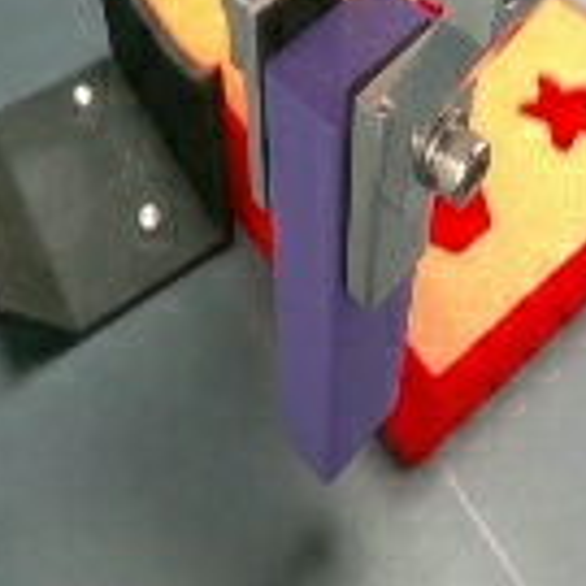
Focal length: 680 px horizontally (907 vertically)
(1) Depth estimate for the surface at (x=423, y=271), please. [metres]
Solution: 0.244 m
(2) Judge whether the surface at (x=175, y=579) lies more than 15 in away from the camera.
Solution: no
